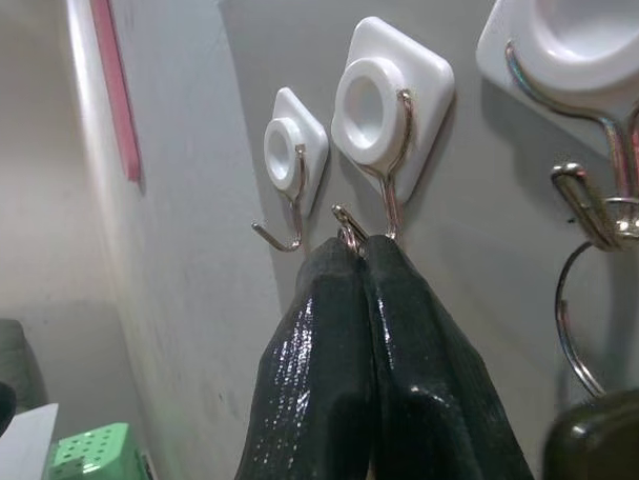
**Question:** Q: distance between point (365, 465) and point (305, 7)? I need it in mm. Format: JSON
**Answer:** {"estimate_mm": 142}

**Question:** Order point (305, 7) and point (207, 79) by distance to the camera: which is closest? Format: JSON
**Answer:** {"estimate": "point (305, 7)"}

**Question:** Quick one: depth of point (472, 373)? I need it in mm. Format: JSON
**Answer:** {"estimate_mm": 63}

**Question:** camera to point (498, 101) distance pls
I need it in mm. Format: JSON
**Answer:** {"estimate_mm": 88}

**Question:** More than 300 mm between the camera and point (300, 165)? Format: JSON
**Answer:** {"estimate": false}

